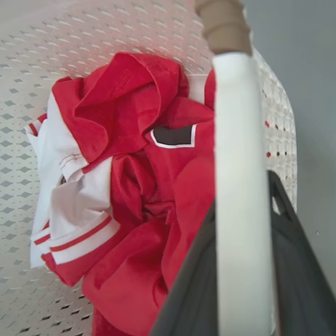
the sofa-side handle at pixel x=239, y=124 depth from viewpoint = 6.3 cm
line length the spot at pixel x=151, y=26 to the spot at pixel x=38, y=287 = 22.0 cm
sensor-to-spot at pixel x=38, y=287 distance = 25.7 cm
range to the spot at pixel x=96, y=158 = 22.8 cm
